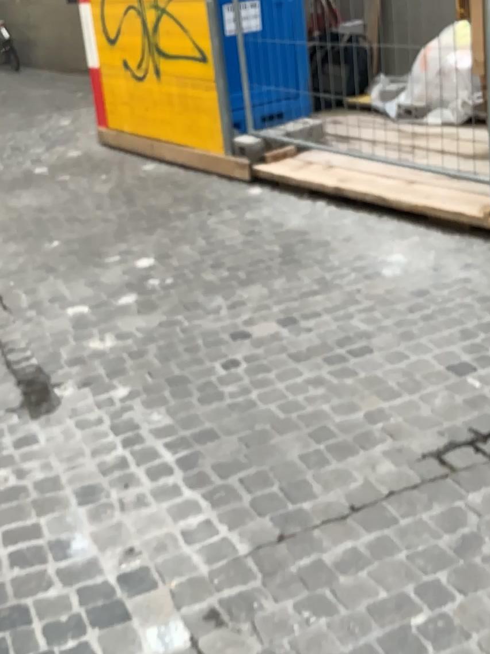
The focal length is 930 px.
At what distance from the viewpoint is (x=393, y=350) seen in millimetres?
3405

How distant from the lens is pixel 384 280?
4.03 metres

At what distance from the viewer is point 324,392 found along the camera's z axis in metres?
3.17

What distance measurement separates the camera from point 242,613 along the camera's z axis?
2.24m

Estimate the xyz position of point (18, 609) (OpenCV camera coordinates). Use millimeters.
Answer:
(-556, 687, 2307)

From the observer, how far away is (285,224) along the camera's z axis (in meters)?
4.88

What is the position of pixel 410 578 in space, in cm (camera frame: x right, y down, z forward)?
(40, 60, 227)

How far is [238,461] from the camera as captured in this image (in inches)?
112

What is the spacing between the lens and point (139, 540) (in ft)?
8.31

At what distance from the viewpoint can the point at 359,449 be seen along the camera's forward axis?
2.83 metres

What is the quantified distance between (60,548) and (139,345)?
129 cm

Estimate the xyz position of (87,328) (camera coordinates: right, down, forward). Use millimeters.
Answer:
(-669, 4, 3922)

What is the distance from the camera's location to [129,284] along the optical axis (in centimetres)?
433
